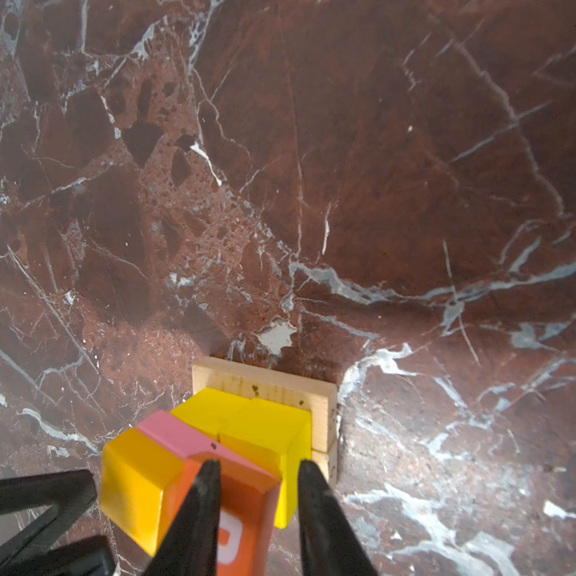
- vertical gripper-frame offset to the lettered orange-red cube at <249, 486>?
- Down: 0.007 m
- Sighting down the gripper, is the skewed pink brick within 0.02 m of that line? Reply YES or NO.
- NO
- How far in front of the end effector tip, along its axis, is the skewed pink brick?
- 0.032 m
